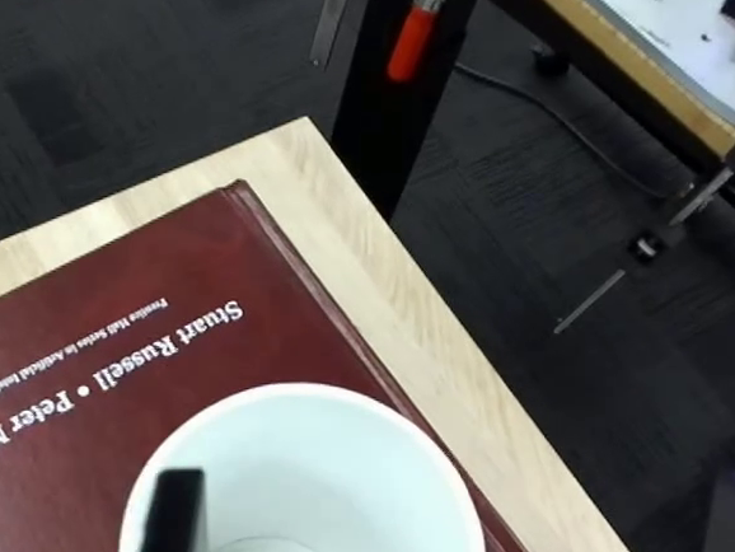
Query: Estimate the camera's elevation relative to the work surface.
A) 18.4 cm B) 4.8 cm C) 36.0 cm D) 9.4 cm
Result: C) 36.0 cm
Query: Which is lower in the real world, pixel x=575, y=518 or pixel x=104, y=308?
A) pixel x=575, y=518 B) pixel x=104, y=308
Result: A) pixel x=575, y=518
